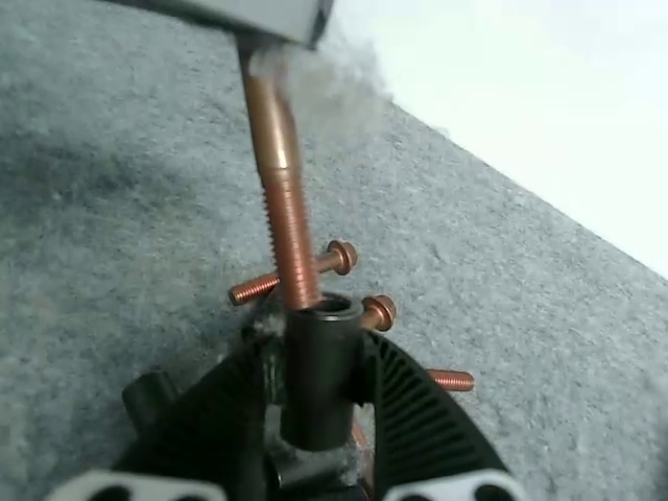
bolt (x, y):
(284, 208)
the black sleeve at (316, 381) observed depth:
11.3 centimetres
